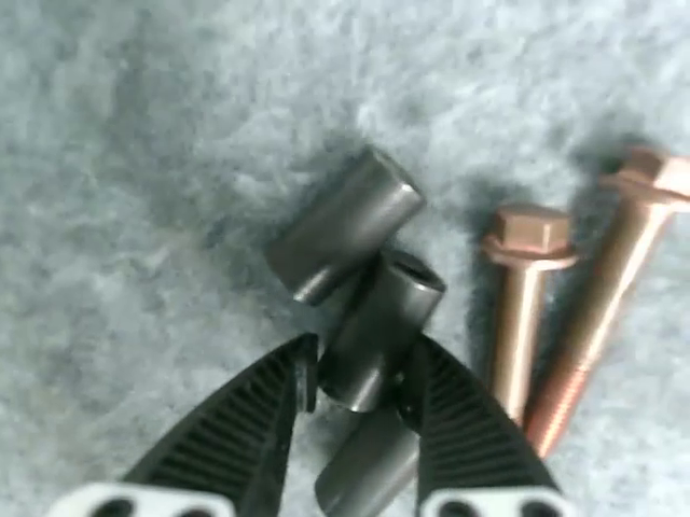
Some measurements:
| line length the surface at (550, 265) to the surface at (497, 35) | 5 centimeters. |
| sensor-to-surface at (550, 265) distance | 10 centimeters. |
| camera-to-surface at (369, 487) distance | 11 centimeters. |
| the surface at (497, 35) vs the surface at (466, 499) nearer camera | The surface at (466, 499). |
| distance from camera to the surface at (633, 375) | 11 centimeters. |
| camera depth of the surface at (301, 382) | 11 centimeters. |
